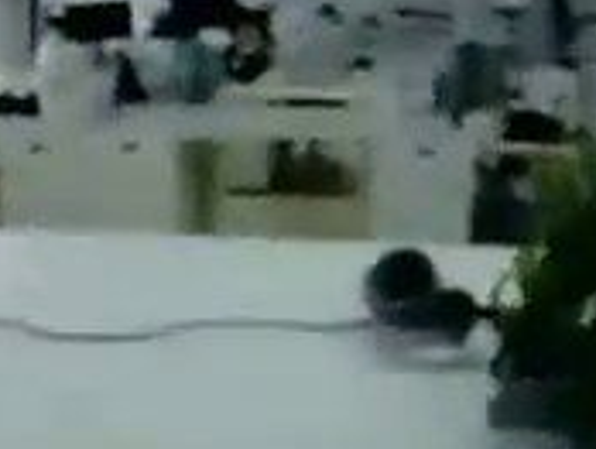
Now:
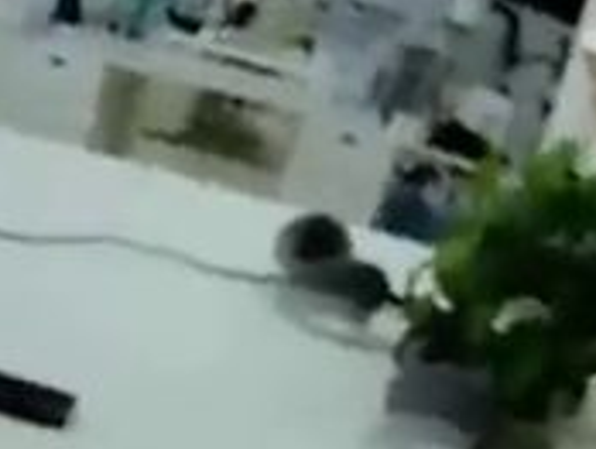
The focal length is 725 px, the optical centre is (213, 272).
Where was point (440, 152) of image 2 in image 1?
[516, 144]
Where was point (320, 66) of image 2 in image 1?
[382, 85]
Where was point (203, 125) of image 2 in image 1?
[282, 173]
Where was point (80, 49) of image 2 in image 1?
[147, 128]
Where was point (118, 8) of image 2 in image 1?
[175, 76]
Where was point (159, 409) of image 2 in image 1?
out of view
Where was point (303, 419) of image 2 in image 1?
out of view
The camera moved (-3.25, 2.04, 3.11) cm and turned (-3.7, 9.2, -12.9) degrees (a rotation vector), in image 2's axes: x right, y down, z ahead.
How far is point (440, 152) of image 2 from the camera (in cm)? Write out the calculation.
Match in image 1: (516, 144)
Lens distortion: too large to triangulate
Depth ≈ 274.0 cm
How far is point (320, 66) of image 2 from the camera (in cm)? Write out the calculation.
Match in image 1: (382, 85)
Lens distortion: too large to triangulate
Depth ≈ 325.8 cm
